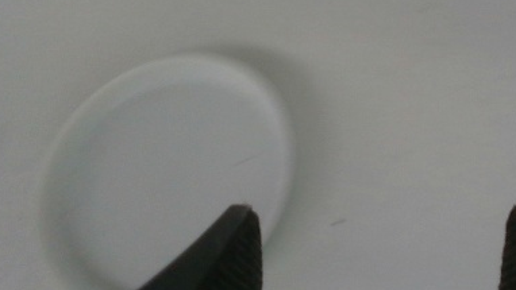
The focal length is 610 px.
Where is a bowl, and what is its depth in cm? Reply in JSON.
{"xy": [168, 173], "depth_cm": 46.1}
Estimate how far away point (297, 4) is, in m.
0.50
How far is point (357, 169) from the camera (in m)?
0.44
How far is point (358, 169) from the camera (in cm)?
43.8
